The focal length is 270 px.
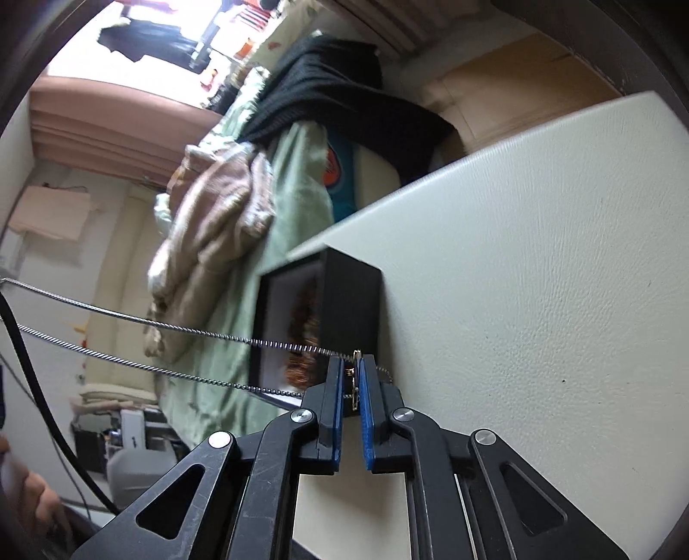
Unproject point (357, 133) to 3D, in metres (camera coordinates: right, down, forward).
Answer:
(0.022, -0.385, 0.544)

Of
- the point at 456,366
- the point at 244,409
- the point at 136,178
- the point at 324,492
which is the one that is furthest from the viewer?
the point at 136,178

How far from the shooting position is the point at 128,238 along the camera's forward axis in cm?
159.6

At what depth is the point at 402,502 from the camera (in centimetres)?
14.1

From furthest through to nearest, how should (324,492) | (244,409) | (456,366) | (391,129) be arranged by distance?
(391,129) > (244,409) > (324,492) > (456,366)

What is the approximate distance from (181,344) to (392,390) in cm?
80.9

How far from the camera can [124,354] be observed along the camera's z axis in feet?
4.506

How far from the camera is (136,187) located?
1.622 m

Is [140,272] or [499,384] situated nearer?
[499,384]

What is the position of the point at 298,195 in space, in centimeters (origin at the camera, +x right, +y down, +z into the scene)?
(-7.9, -15.8, 39.1)

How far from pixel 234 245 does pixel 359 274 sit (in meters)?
0.309

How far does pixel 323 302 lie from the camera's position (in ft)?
0.532

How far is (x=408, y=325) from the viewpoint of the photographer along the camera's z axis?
0.179 metres

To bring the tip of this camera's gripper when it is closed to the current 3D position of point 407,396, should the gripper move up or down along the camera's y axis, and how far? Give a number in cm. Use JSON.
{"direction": "down", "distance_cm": 3.0}

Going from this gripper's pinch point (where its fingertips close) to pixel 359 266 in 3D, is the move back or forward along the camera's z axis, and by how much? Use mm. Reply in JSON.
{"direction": "forward", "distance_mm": 61}

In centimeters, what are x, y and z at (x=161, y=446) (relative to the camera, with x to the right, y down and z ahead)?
(-119.3, 95.7, 117.8)

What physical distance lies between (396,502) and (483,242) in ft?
0.608

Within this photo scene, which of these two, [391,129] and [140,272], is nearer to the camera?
[391,129]

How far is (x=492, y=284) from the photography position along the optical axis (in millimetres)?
139

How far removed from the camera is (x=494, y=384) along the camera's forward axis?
0.125 meters

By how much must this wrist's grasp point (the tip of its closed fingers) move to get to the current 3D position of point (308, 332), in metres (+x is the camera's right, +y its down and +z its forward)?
(-0.038, -0.003, 0.113)

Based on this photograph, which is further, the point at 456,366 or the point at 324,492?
the point at 324,492

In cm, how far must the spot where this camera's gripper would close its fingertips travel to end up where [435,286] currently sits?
8.1

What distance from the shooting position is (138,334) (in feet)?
4.902

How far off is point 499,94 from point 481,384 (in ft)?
2.964

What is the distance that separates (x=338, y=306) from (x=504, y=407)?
119mm

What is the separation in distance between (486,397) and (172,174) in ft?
7.753
